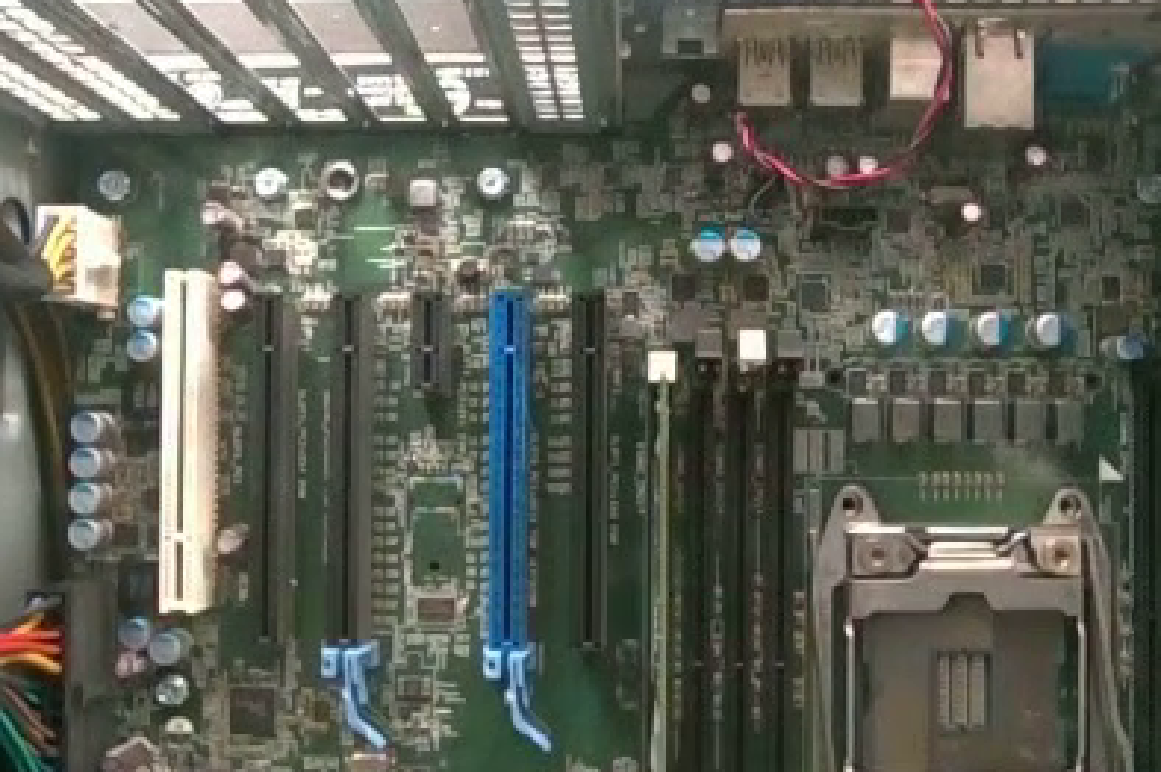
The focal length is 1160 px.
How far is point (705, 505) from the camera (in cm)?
30.1
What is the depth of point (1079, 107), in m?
0.303
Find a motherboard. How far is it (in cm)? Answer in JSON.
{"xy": [570, 499], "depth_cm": 30.3}
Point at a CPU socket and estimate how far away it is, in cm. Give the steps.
Location: (956, 637)
Edge pixels: (817, 689), (1112, 689)
Size in pixels = 1112 - 817 = 295 px
Physical size ≈ 7.6 cm
Distance from the camera = focal length × physical size / size in pixels = 1160 × 7.6 / 295 = 29.9 cm
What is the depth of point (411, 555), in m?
0.305
